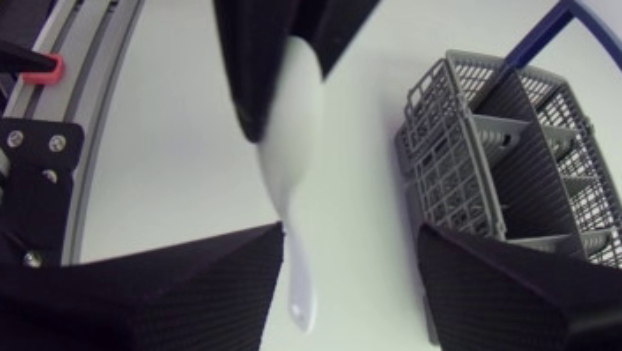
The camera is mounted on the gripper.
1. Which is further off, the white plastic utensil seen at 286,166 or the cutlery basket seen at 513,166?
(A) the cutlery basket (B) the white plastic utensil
(A)
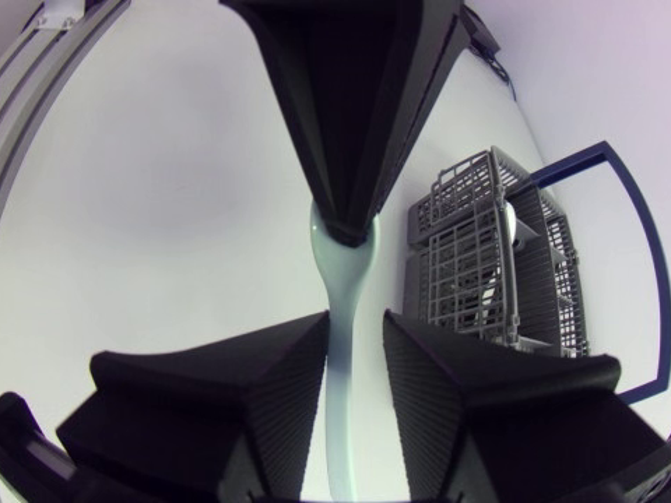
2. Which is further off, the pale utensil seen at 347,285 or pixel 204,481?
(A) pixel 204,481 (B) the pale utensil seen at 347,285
(B)
